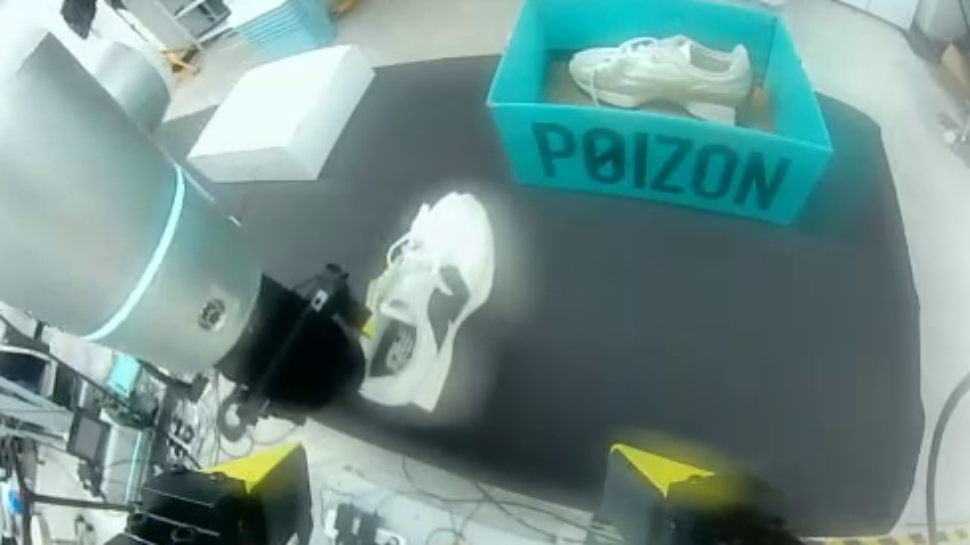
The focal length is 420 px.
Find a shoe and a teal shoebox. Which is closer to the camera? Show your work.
Shoe: at (439, 276), depth ≈ 48.5 cm
Teal shoebox: at (645, 155), depth ≈ 43.3 cm
Compare the depths: 43.3 < 48.5
Answer: teal shoebox
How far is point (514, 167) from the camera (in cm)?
54.6
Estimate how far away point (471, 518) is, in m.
1.06
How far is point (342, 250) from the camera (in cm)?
63.9
